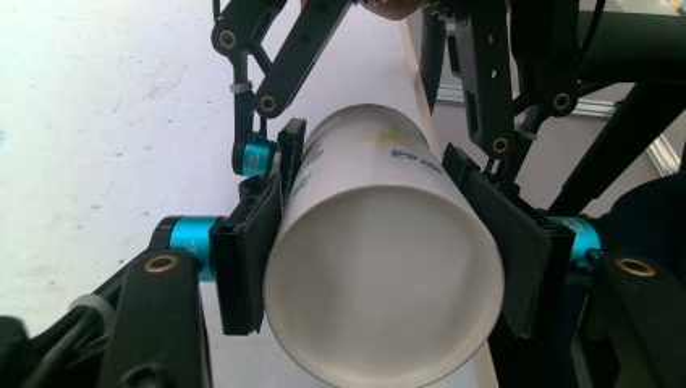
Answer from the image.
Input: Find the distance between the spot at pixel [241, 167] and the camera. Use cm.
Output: approximately 13.1 cm
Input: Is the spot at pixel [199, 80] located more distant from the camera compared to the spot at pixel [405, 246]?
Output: yes
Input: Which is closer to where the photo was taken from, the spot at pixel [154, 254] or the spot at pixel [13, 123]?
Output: the spot at pixel [154, 254]
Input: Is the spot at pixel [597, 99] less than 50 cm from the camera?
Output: no
